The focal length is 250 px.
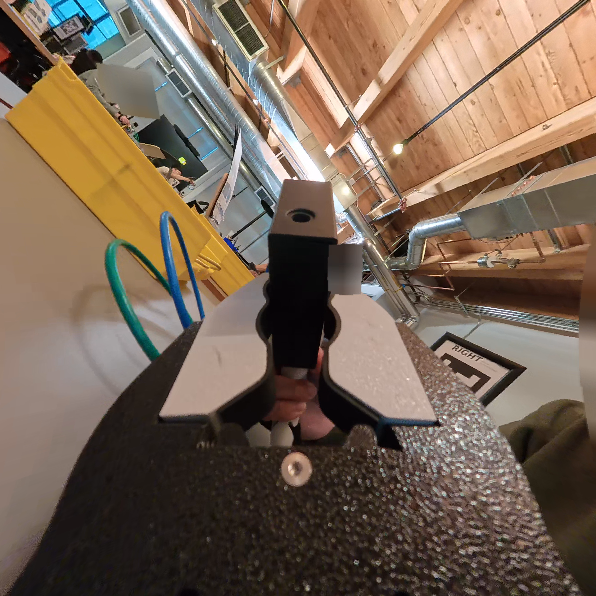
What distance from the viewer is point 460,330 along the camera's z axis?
137.89 inches

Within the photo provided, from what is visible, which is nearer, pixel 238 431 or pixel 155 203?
pixel 238 431

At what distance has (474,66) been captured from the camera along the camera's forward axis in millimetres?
2131

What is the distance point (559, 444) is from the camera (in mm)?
273

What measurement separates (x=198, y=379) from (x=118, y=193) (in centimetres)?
37.6

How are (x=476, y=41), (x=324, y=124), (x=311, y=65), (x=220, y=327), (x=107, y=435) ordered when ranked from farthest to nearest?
(x=324, y=124) → (x=311, y=65) → (x=476, y=41) → (x=220, y=327) → (x=107, y=435)

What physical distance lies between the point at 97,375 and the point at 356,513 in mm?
160

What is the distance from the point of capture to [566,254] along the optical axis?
241.1 centimetres

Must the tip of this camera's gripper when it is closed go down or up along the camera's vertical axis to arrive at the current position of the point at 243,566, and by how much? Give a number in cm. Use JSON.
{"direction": "down", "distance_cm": 5.2}

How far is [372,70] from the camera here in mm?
2885

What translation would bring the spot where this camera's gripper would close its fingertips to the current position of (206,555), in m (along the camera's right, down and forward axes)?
(-0.014, 0.051, -0.104)

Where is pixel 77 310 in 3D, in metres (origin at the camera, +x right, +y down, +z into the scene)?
(-0.150, 0.008, 0.170)

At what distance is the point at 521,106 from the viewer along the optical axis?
2075 mm

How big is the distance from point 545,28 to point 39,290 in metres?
2.961

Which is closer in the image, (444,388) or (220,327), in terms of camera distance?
(444,388)

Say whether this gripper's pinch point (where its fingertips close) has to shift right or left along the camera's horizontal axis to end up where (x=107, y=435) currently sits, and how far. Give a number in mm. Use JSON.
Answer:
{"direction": "left", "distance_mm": 44}

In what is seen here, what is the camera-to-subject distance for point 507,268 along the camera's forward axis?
2.810 metres

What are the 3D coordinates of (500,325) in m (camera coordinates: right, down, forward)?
(2.551, 0.350, 3.149)

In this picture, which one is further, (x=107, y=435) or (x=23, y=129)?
(x=23, y=129)

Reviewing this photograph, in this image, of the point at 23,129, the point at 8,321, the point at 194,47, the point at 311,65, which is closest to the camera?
the point at 8,321

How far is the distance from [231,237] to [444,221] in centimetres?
285.4

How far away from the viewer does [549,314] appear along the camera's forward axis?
8.995 feet

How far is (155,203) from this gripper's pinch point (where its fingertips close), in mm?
301

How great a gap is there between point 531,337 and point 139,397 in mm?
3801

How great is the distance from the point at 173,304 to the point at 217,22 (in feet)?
14.777

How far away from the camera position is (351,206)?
3908mm

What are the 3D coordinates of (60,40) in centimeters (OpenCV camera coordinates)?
(-238.6, -258.5, 251.0)
